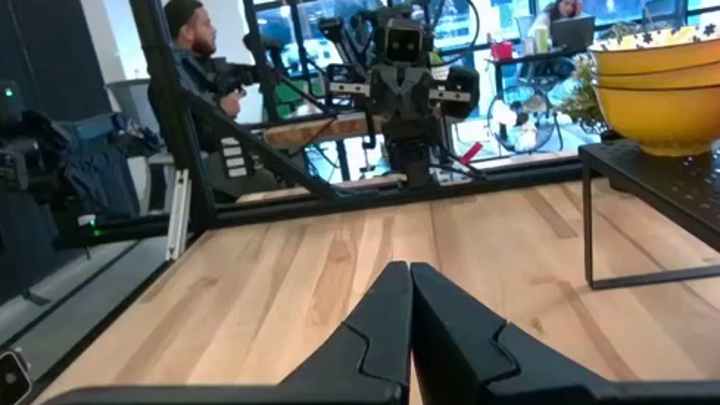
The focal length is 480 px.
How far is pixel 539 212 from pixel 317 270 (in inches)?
11.96

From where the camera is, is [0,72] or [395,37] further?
[0,72]

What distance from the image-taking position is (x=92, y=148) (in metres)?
0.872

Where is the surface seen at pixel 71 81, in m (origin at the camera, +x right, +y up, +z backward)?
(-1.854, 0.776, -3.116)

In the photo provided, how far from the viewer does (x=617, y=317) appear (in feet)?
1.292

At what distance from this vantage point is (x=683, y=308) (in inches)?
15.29

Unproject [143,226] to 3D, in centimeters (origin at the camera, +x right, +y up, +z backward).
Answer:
(-37.7, -4.1, -84.4)

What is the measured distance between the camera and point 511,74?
4.054 meters

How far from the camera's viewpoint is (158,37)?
697 mm

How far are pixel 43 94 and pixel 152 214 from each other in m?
2.635

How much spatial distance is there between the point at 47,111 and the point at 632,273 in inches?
131.14

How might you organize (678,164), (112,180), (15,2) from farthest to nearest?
1. (15,2)
2. (112,180)
3. (678,164)

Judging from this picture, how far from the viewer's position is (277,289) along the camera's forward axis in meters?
0.556

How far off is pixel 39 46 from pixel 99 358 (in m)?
3.171

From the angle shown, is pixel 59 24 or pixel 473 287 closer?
pixel 473 287

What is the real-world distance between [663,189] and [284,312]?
361mm

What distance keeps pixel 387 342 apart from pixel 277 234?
67.1cm

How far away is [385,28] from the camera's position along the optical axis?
22.82 inches

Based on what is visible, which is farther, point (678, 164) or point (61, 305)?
point (61, 305)

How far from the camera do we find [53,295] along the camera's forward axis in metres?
2.744

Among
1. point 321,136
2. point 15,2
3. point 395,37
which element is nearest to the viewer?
point 395,37

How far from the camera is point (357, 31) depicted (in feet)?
2.047

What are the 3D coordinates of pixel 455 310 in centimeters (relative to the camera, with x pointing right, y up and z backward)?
(1.6, -1.8, -7.9)
